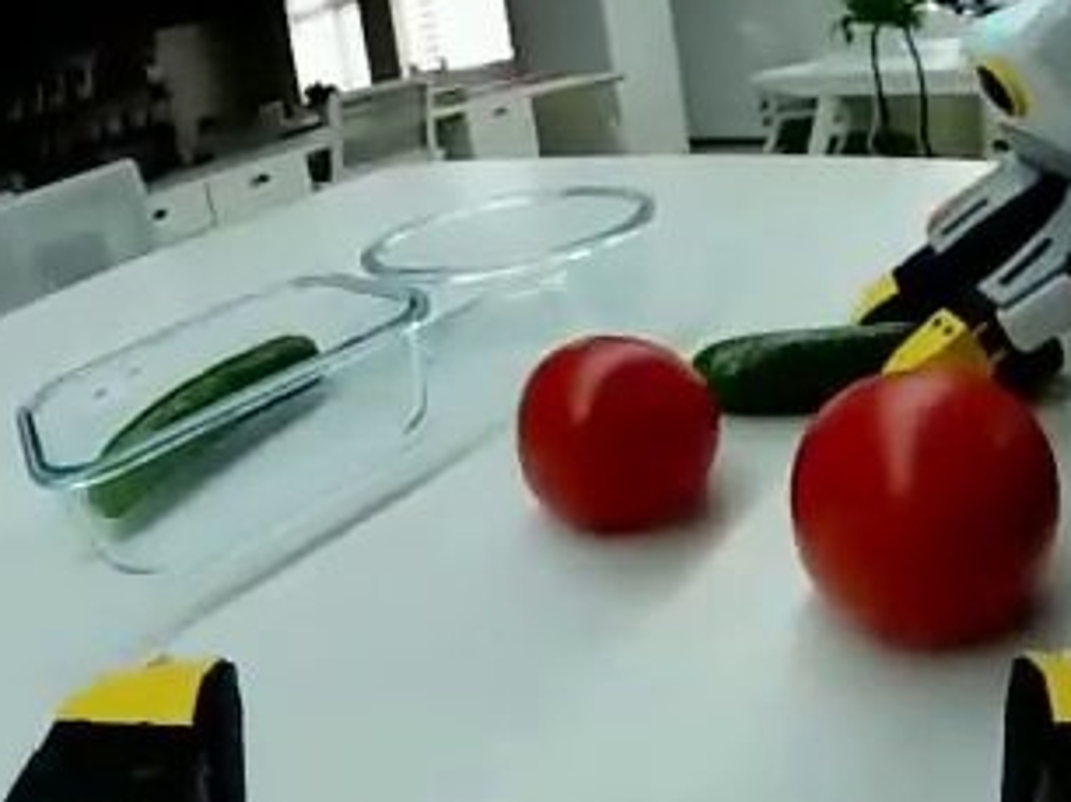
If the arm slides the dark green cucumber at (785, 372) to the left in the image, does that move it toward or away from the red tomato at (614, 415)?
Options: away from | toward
toward
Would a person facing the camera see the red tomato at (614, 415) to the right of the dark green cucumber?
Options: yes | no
yes
